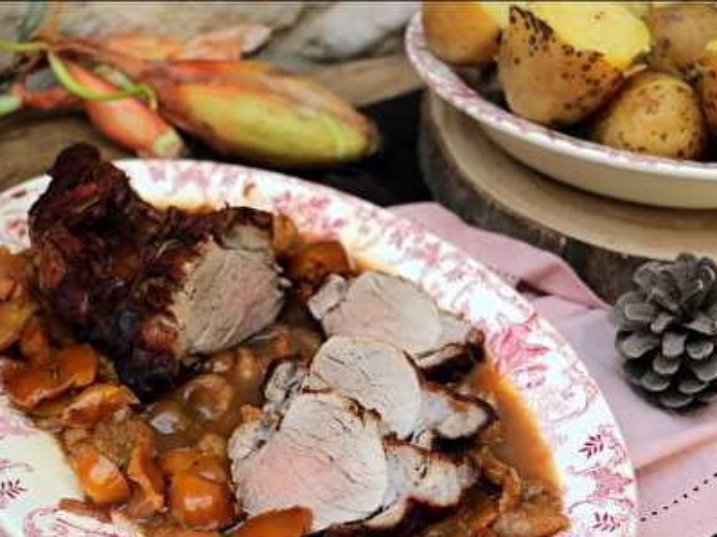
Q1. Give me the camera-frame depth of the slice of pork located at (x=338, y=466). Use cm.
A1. It's about 70.0 centimetres away.

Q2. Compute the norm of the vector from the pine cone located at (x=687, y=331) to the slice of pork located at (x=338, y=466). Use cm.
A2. Around 21.1 centimetres.

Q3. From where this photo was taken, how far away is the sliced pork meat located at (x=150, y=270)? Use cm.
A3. It's about 77.4 centimetres away.

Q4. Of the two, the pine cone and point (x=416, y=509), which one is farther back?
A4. That would be the pine cone.

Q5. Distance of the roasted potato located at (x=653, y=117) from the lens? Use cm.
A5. Roughly 87.7 centimetres.

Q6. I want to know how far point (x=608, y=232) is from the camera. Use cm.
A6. I'd estimate 91.7 centimetres.

